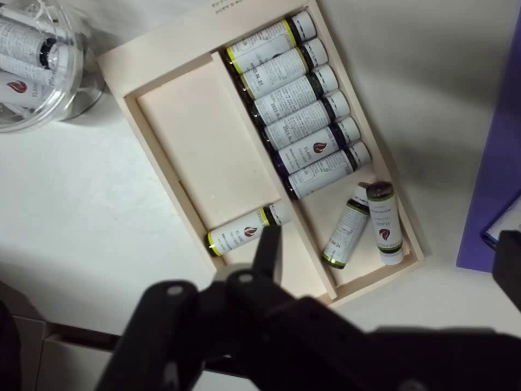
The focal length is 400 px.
Operator: To grasp the yellow-banded bottle, what opening width is needed? Round it.
Robot: 1 inch.
Operator: how far is it the light tan tray @ (199, 136) to the white table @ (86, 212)
Round it.
Robot: 5 inches.
Operator: How long is the yellow-banded bottle in reality? Round it.
Robot: 3 inches.
Operator: Please tell me the depth of the white table as seen from the camera. Round it.
Robot: 14 inches.
